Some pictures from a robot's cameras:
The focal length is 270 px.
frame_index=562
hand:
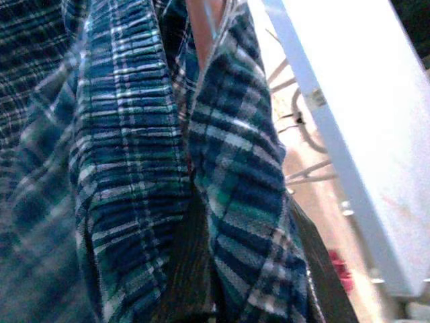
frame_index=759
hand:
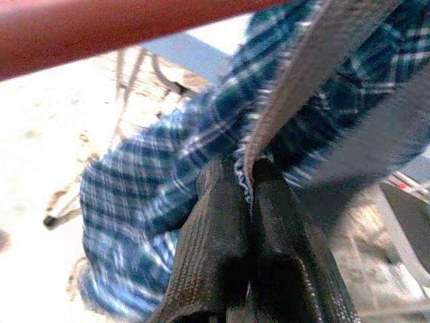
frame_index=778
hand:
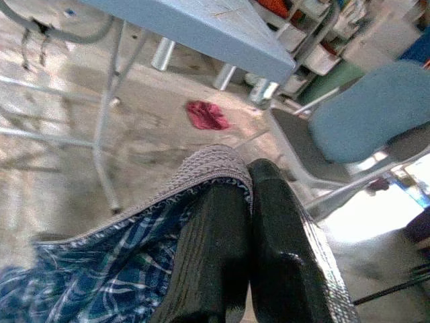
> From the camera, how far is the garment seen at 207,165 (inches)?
3.0
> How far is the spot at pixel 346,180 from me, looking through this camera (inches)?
39.6
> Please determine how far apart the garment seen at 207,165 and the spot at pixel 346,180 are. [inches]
41.4
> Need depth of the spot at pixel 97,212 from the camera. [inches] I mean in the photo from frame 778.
34.2
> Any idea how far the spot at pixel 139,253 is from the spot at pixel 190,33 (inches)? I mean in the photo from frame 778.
13.6
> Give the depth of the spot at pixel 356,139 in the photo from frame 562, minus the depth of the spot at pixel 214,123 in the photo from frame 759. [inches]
15.6
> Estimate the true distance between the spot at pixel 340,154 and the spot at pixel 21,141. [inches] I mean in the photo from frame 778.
43.3
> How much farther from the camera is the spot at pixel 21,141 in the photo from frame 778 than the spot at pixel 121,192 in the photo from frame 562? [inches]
32.0
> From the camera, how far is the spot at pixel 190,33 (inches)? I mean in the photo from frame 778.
14.7
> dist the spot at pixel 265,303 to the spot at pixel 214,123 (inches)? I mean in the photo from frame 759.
2.4
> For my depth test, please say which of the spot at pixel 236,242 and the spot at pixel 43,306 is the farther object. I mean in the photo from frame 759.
spot at pixel 43,306
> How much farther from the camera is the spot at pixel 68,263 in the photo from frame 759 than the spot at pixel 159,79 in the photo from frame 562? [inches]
25.9
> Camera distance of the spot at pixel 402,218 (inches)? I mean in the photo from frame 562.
20.1
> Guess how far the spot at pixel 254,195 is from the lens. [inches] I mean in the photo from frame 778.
2.8
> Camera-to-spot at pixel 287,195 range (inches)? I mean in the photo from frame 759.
2.6
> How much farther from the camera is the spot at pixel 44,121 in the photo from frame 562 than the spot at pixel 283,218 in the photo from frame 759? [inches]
2.1
